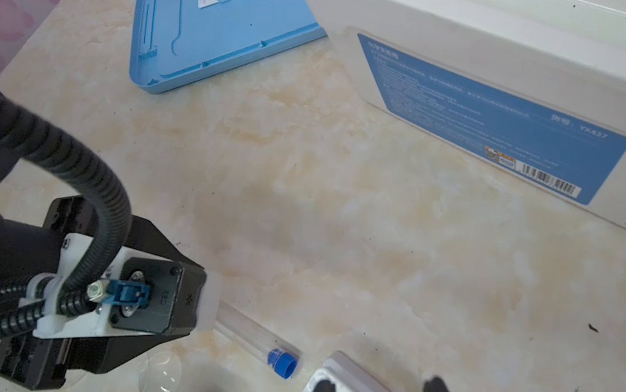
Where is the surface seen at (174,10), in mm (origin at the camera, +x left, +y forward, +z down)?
(177, 536, -231)

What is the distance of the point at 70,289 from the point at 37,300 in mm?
29

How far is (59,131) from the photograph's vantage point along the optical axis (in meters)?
0.11

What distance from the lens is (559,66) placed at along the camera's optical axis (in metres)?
0.15

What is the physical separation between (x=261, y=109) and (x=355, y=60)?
6.05 inches

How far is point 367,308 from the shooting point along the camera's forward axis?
0.31 metres

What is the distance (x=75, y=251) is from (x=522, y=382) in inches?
11.37

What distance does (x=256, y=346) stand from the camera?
13.01 inches

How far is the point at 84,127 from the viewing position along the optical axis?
0.52 meters

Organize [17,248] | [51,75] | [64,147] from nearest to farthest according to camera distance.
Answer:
[64,147] < [17,248] < [51,75]

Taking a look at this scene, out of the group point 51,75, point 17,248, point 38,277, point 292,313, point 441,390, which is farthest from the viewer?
point 51,75

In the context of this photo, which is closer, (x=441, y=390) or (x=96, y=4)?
(x=441, y=390)

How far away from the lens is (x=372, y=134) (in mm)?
364

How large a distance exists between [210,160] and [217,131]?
3.4cm

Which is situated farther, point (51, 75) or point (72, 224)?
point (51, 75)

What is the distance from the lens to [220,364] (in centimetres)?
33.8

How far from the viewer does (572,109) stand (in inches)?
7.00

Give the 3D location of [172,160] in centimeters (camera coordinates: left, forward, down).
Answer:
(14.6, 44.4, -3.7)

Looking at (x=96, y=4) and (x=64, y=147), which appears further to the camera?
(x=96, y=4)

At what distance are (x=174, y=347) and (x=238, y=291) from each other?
69 millimetres

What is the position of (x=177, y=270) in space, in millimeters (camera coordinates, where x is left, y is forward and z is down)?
(63, 199, 33)

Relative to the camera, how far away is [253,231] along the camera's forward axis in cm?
37.3

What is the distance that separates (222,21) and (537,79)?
417 mm
